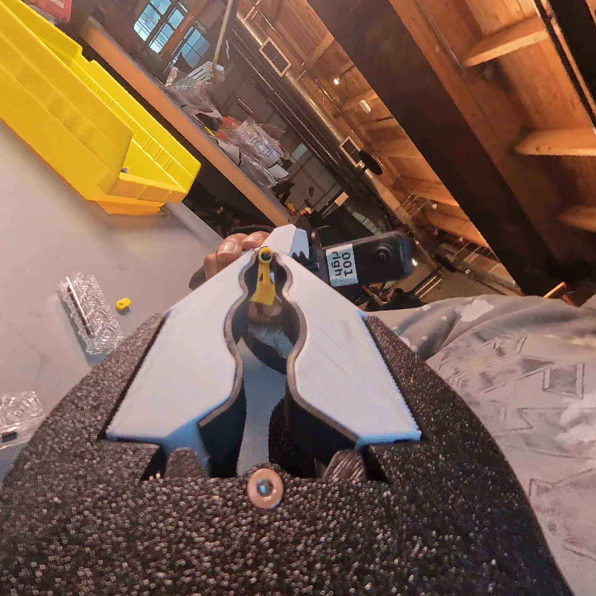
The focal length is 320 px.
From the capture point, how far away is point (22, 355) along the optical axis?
17.2 centimetres

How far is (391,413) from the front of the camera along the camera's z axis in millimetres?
72

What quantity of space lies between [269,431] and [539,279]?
19.372 ft

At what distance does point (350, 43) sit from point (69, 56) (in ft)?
13.125

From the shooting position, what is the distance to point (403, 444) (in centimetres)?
6.6

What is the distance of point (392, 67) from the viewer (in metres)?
3.596

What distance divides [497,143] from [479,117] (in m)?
0.397

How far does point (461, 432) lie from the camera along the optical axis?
7.0 centimetres

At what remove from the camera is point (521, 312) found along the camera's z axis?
0.364 meters

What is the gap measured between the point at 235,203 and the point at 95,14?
651 mm

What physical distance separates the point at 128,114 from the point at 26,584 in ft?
2.058

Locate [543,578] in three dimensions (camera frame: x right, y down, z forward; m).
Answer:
(0.035, 0.041, 0.051)

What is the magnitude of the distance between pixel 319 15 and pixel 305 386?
453.2 cm

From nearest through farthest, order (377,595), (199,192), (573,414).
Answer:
(377,595) < (573,414) < (199,192)

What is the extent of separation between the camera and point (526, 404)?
296 mm

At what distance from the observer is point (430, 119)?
3.862 metres

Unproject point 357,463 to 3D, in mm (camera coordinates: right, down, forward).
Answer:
(11, 31, 61)

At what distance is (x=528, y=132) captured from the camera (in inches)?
156.21

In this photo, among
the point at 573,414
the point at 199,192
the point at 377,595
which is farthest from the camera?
the point at 199,192

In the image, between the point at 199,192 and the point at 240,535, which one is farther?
the point at 199,192

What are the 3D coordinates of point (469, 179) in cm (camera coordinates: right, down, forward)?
(216.5, -154.2, 423.0)
